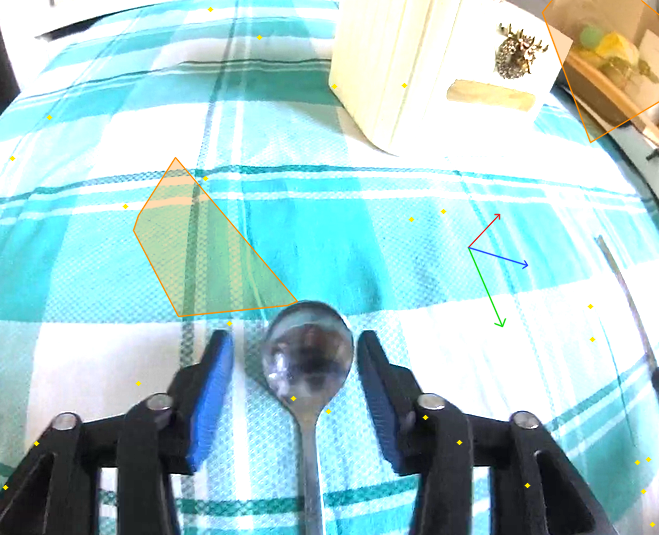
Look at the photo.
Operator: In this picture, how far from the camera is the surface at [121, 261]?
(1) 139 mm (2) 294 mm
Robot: (1) 139 mm
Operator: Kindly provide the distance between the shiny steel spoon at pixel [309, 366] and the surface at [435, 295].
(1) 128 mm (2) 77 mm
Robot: (2) 77 mm
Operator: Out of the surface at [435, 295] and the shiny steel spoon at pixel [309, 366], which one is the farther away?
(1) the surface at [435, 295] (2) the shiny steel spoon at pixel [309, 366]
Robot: (1) the surface at [435, 295]
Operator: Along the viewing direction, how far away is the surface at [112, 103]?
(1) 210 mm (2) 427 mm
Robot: (1) 210 mm
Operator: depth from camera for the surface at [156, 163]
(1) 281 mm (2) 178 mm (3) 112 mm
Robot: (2) 178 mm
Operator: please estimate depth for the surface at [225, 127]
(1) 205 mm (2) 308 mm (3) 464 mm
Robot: (1) 205 mm
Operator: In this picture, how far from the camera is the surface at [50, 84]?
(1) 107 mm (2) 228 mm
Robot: (2) 228 mm
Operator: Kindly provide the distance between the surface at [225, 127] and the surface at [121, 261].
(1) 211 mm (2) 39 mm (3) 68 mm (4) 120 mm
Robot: (4) 120 mm
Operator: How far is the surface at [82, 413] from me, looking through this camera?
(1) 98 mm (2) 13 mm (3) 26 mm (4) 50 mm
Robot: (1) 98 mm
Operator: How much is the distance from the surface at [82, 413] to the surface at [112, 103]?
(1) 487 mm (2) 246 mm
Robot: (2) 246 mm
